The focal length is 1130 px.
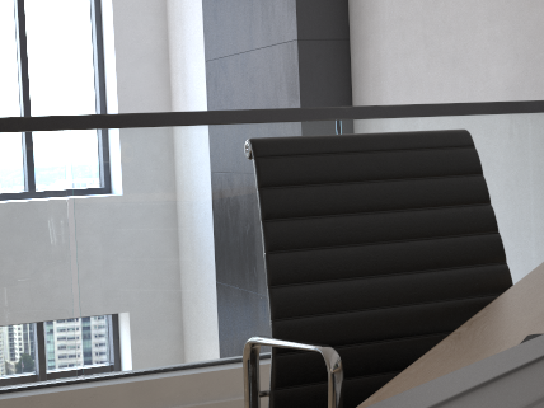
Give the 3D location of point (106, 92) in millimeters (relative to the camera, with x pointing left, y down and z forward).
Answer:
(1367, -923, 9364)

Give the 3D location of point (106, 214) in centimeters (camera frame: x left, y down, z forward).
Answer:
(56, 3, 384)

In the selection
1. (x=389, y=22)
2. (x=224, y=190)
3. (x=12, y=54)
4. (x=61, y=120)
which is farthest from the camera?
(x=12, y=54)

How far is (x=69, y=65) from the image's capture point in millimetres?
9378

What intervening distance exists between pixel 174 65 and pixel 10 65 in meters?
1.33

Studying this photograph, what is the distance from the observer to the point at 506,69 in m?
4.88

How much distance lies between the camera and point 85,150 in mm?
3802

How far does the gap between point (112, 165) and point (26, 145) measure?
296 mm

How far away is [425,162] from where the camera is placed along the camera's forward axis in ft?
6.84

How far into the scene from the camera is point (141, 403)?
381cm

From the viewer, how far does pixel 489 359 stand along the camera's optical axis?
31 cm

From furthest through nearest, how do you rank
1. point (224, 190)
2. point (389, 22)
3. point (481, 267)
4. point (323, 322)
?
point (389, 22) → point (224, 190) → point (481, 267) → point (323, 322)

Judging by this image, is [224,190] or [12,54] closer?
[224,190]

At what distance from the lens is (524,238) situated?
177 inches

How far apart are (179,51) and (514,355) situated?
8.77 meters

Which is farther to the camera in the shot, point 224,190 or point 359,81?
point 359,81

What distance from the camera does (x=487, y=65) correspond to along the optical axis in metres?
5.02

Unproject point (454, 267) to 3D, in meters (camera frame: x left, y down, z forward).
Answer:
(-0.33, 0.12, 2.05)

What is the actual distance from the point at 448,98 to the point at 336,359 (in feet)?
12.7

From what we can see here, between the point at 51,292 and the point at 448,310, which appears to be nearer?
the point at 448,310

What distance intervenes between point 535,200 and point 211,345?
1.47 meters

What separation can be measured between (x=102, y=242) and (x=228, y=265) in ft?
1.52

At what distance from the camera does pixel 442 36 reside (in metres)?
5.34
